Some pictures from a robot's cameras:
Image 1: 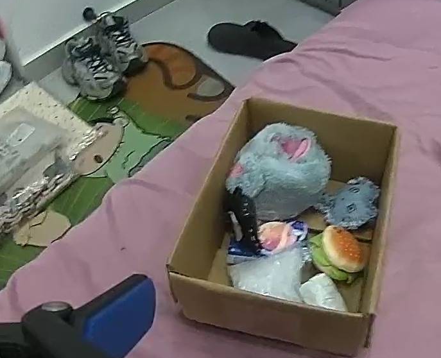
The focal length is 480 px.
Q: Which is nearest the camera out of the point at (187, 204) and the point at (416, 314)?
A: point at (416, 314)
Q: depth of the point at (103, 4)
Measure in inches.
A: 55.8
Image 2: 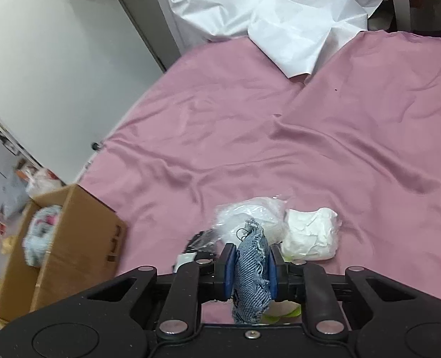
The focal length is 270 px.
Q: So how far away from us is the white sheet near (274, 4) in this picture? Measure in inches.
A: 19.0
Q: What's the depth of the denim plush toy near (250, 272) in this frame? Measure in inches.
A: 4.7
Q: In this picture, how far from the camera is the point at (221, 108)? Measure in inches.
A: 15.1
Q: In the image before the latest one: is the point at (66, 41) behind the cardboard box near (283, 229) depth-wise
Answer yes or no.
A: Yes
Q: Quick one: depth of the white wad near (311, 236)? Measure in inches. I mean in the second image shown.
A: 6.8
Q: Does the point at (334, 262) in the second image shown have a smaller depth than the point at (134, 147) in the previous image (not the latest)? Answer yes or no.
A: Yes
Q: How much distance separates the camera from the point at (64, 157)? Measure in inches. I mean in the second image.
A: 48.6
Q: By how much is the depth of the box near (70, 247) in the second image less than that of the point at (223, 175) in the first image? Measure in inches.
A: 7.2
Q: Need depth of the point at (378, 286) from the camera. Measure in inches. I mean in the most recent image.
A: 2.8
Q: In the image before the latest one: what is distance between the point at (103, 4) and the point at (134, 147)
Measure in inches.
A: 22.2
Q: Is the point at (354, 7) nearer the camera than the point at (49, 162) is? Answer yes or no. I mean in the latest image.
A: Yes
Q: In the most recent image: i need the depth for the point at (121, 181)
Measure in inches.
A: 15.2
